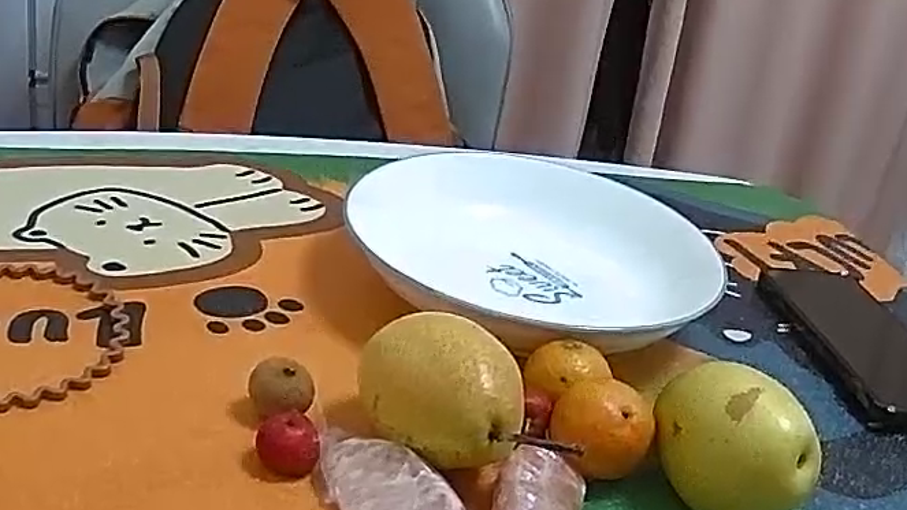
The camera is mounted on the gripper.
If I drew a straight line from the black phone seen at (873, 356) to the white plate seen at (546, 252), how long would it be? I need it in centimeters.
20.1
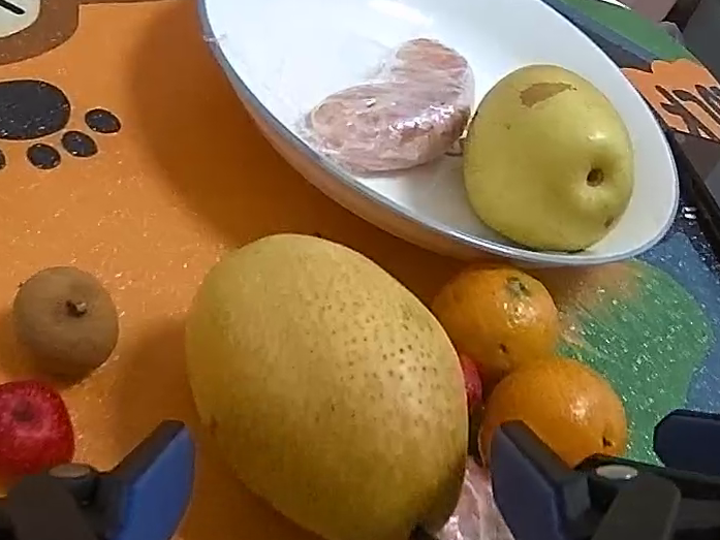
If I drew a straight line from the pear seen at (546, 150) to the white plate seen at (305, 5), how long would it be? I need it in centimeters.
13.6
